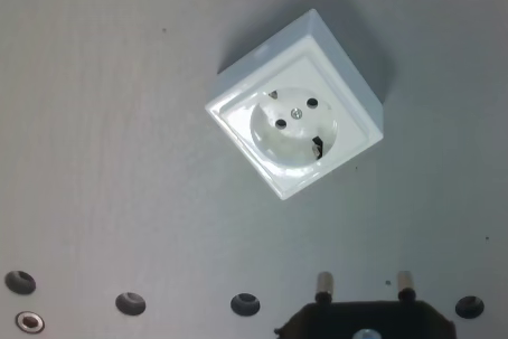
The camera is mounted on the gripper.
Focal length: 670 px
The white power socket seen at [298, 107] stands 5 centimetres high.
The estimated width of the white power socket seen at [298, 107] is 7 centimetres.
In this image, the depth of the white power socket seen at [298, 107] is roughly 33 centimetres.
